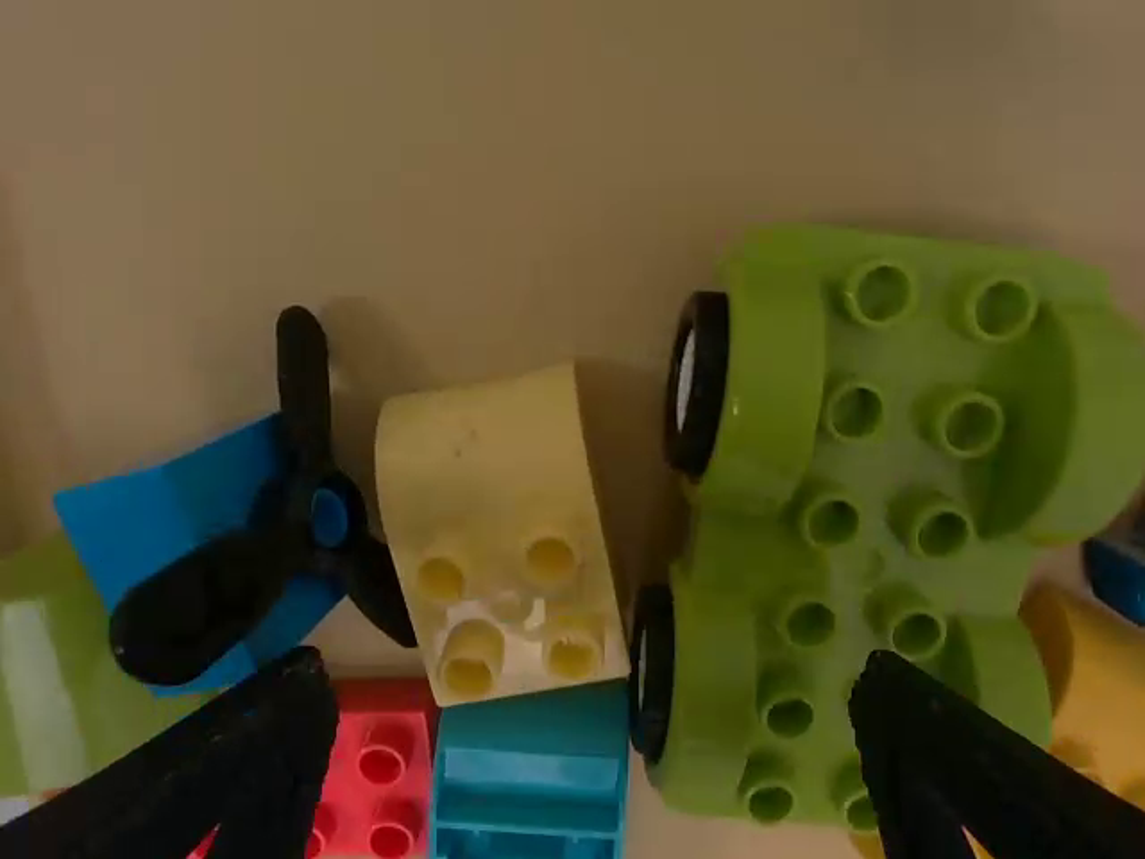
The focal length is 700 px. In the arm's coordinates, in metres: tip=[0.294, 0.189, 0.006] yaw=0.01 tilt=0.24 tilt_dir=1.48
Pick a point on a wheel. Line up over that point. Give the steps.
Wheel: pixel (698, 376)
Where the gripper would land: (588, 638)
Offset right in the picture ≈ 0.015 m
Offset up in the picture ≈ 0.042 m
Picture right, in the arm's axes = (cos(yaw), sin(yaw)) = (cos(0.01), sin(0.01)) = (1.000, 0.010)
Picture up, in the arm's axes = (-sin(yaw), cos(yaw)) = (-0.010, 1.000)
Move = offset right × picture right + offset up × picture up = 0.015 × (1.000, 0.010) + 0.042 × (-0.010, 1.000) = (0.015, 0.042) m
New position = tip + move = (0.294, 0.189) + (0.015, 0.042) = (0.309, 0.231) m
Length of the move = √(0.015² + 0.042²) = 0.045 m
Lined up already (within 0.02 m)? 0.045 ≥ 0.02, so no
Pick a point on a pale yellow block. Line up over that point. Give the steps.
Pale yellow block: pixel (491, 518)
Where the gripper would land: (588, 638)
Offset right in the picture ≈ -0.014 m
Offset up in the picture ≈ 0.020 m
Picture right, in the arm's axes = (cos(yaw), sin(yaw)) = (cos(0.01), sin(0.01)) = (1.000, 0.010)
Picture up, in the arm's axes = (-sin(yaw), cos(yaw)) = (-0.010, 1.000)
Move = offset right × picture right + offset up × picture up = -0.014 × (1.000, 0.010) + 0.020 × (-0.010, 1.000) = (-0.014, 0.020) m
New position = tip + move = (0.294, 0.189) + (-0.014, 0.020) = (0.280, 0.209) m
Length of the move = √((-0.014)² + 0.020²) = 0.024 m
Lined up already (within 0.02 m)? 0.024 ≥ 0.02, so no
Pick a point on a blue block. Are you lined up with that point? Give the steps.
Blue block: pixel (530, 768)
Where the gripper would land: (588, 638)
Offset right in the picture ≈ -0.009 m
Offset up in the picture ≈ -0.024 m
Picture right, in the arm's axes = (cos(yaw), sin(yaw)) = (cos(0.01), sin(0.01)) = (1.000, 0.010)
Picture up, in the arm's axes = (-sin(yaw), cos(yaw)) = (-0.010, 1.000)
Move = offset right × picture right + offset up × picture up = -0.009 × (1.000, 0.010) + (-0.024) × (-0.010, 1.000) = (-0.009, -0.024) m
New position = tip + move = (0.294, 0.189) + (-0.009, -0.024) = (0.285, 0.165) m
Length of the move = √((-0.009)² + (-0.024)²) = 0.026 m
Lined up (within 0.02 m)? 0.026 ≥ 0.02, so no
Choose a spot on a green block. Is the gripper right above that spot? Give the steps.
Green block: pixel (74, 714)
Where the gripper would land: (588, 638)
Offset right in the picture ≈ -0.075 m
Offset up in the picture ≈ -0.006 m
Picture right, in the arm's axes = (cos(yaw), sin(yaw)) = (cos(0.01), sin(0.01)) = (1.000, 0.010)
Picture up, in the arm's axes = (-sin(yaw), cos(yaw)) = (-0.010, 1.000)
Move = offset right × picture right + offset up × picture up = -0.075 × (1.000, 0.010) + (-0.006) × (-0.010, 1.000) = (-0.075, -0.007) m
New position = tip + move = (0.294, 0.189) + (-0.075, -0.007) = (0.219, 0.182) m
Length of the move = √((-0.075)² + (-0.007)²) = 0.075 m
Lined up (within 0.02 m)? 0.075 ≥ 0.02, so no
